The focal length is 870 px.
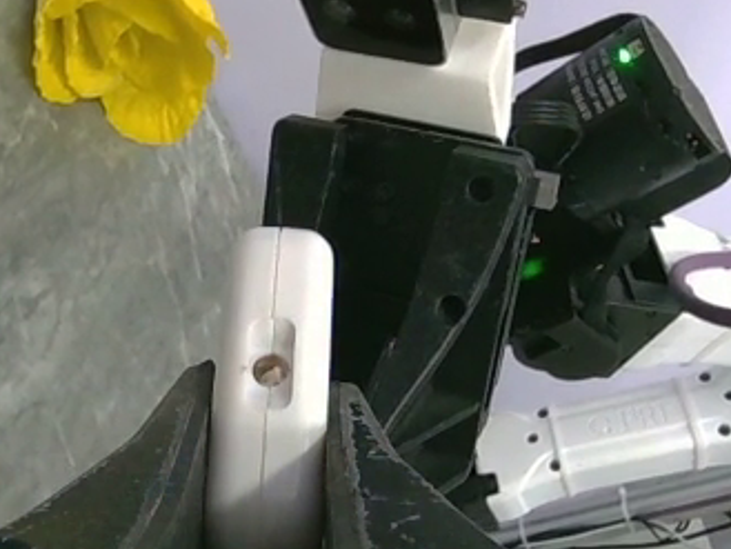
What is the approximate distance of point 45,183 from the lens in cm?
49.6

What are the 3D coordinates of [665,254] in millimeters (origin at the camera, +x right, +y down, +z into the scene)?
(133, -9, 396)

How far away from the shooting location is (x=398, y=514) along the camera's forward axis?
88 mm

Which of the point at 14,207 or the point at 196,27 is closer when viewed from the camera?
the point at 14,207

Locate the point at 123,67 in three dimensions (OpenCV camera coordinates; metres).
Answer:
(-0.161, -0.137, 0.572)

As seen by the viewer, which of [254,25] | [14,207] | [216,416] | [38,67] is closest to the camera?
[216,416]

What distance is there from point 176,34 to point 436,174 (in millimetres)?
361

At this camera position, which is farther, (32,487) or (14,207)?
(14,207)

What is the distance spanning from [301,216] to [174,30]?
34.9cm

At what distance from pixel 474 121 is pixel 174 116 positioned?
0.40m

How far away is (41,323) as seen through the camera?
449 mm

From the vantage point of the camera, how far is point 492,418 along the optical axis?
570 millimetres

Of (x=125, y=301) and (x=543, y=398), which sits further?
(x=543, y=398)

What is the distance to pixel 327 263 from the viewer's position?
0.433ft

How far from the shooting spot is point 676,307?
0.38 m

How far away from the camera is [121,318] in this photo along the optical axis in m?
0.52

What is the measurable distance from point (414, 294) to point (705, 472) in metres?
0.64

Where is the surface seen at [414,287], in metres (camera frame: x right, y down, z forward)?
(0.014, 0.004, 0.259)

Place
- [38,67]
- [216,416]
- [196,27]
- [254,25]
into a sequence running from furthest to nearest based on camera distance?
[254,25], [196,27], [38,67], [216,416]

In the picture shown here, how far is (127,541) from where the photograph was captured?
0.08 metres

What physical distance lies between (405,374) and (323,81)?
0.10m

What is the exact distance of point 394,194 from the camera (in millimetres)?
254

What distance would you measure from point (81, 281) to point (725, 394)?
388 millimetres
